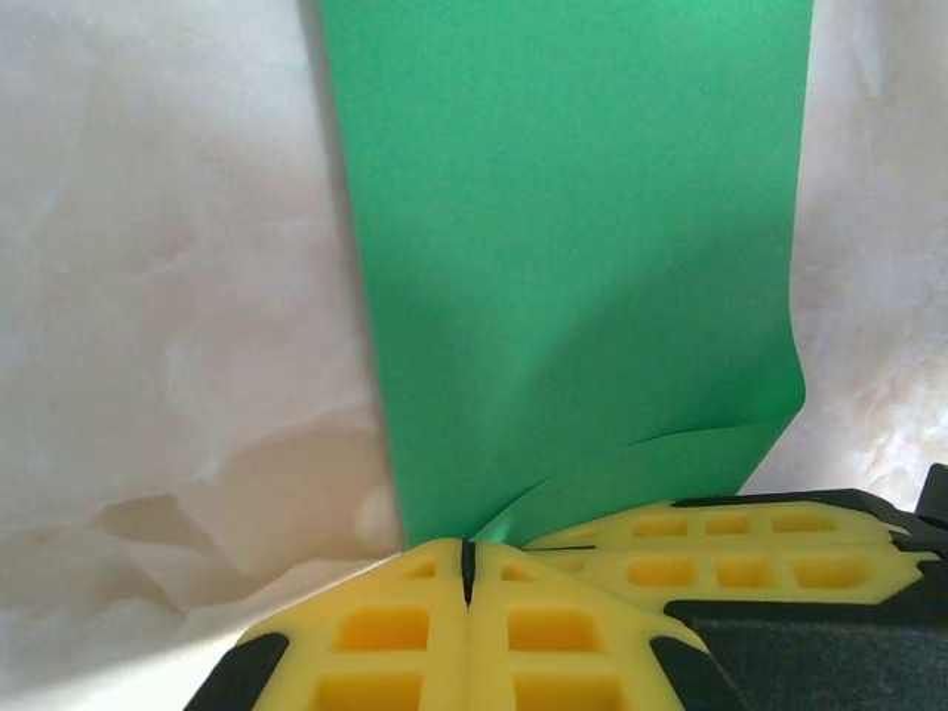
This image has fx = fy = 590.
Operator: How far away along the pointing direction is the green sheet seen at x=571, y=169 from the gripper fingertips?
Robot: about 2.9 centimetres
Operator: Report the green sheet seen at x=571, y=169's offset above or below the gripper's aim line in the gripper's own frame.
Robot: 5.8 centimetres up
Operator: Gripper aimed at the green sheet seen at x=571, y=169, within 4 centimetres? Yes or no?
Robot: no
